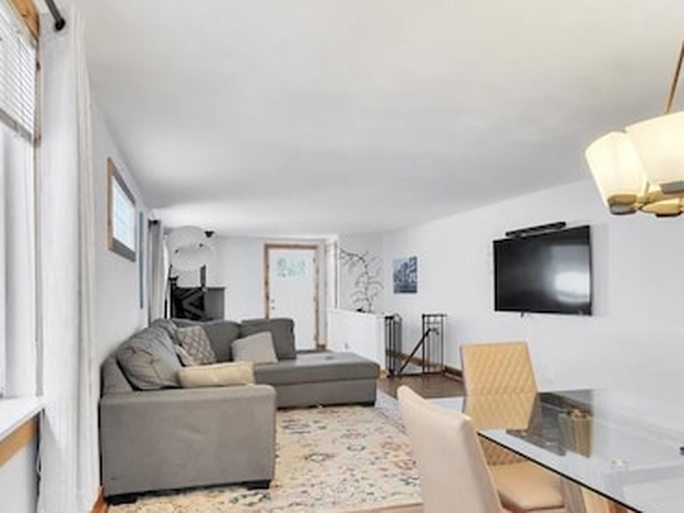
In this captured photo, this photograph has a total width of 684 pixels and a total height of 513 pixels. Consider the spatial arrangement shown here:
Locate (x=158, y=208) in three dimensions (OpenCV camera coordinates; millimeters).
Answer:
(-2085, -525, 6197)

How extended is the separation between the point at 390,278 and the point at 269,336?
3573 millimetres

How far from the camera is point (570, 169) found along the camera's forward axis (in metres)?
4.28

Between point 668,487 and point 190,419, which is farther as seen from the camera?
point 190,419

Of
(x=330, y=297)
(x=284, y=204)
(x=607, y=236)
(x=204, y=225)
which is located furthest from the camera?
(x=330, y=297)

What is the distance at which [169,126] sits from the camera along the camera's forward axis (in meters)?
3.19

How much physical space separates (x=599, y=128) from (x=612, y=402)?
1668 mm

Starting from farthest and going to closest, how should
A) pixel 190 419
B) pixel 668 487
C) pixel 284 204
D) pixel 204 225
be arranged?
1. pixel 204 225
2. pixel 284 204
3. pixel 190 419
4. pixel 668 487

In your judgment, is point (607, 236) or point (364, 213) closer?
point (607, 236)

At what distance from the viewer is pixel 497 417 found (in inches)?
82.7

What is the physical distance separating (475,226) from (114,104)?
14.7ft

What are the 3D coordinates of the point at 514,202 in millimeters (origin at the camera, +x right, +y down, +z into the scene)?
(1816, -545, 5634)

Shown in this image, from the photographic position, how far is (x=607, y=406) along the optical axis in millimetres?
2287

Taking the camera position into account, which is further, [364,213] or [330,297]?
[330,297]

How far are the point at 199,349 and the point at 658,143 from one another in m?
4.55

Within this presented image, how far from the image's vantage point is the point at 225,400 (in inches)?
116

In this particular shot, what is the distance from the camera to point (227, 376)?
319 centimetres

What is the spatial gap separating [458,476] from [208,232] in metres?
8.05

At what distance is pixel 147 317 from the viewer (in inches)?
219

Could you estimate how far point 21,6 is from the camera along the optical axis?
65.6 inches

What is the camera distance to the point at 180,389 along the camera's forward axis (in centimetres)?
306

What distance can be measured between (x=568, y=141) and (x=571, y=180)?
136 centimetres

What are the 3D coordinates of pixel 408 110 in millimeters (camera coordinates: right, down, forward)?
(354, -757, 2878)
